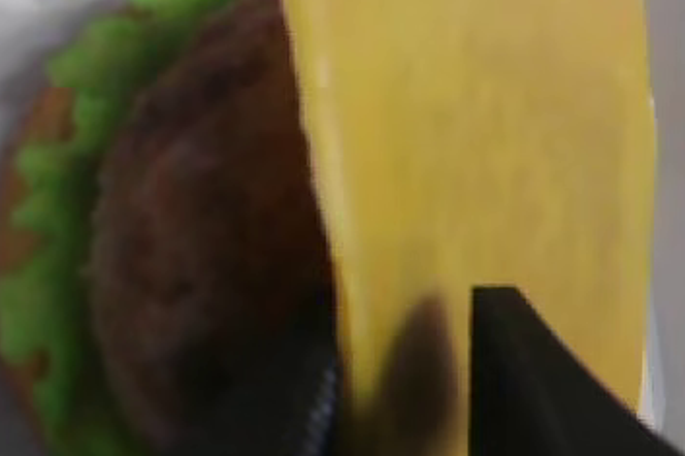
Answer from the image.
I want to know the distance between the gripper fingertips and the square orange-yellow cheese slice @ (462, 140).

2.8 cm

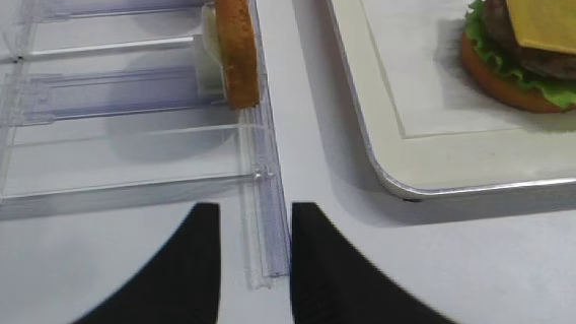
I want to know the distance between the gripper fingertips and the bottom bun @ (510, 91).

27.0 cm

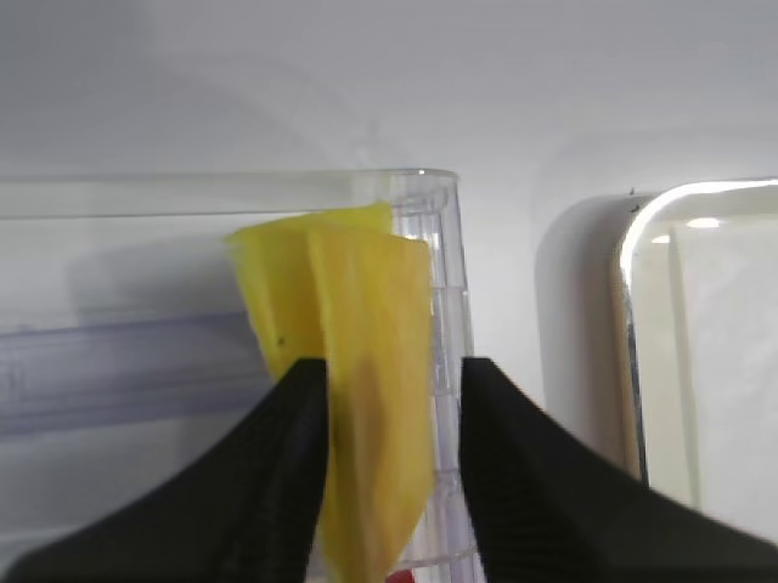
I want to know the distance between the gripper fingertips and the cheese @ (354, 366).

1.4 cm

